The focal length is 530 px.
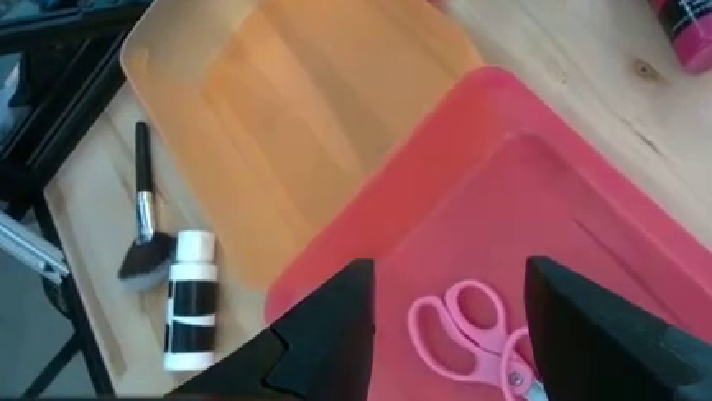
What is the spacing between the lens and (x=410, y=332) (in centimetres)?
31.9

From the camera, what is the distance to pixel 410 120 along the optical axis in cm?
35.2

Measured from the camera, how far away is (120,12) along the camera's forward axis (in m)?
0.482

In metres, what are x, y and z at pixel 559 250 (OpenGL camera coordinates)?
(0.110, -0.027, -0.279)

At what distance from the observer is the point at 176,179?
47.3 centimetres

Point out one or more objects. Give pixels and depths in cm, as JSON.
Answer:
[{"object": "pink tray", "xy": [609, 258], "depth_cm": 26.5}]

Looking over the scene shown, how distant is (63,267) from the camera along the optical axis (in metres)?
0.536

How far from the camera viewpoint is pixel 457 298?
0.993ft

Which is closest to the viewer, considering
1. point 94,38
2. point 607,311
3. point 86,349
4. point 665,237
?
point 607,311

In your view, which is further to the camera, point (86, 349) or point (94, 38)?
point (94, 38)

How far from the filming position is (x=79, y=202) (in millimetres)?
549

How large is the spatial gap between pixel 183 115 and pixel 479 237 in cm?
27.6

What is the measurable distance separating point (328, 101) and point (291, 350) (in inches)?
13.42

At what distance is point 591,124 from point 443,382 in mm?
168

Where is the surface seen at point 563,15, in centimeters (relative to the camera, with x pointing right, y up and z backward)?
(12.3, 11.0, -30.7)

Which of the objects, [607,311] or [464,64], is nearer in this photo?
[607,311]

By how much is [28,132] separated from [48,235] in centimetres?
11.3

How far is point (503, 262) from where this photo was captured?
11.63 inches
